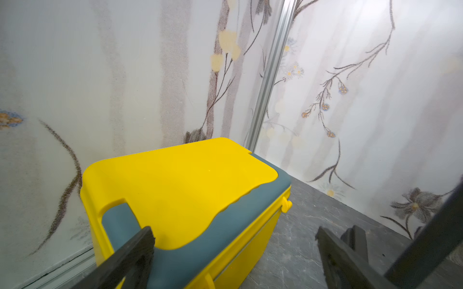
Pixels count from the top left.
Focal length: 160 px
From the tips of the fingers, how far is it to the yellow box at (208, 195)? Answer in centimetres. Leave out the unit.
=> 6.3
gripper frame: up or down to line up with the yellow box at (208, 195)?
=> down
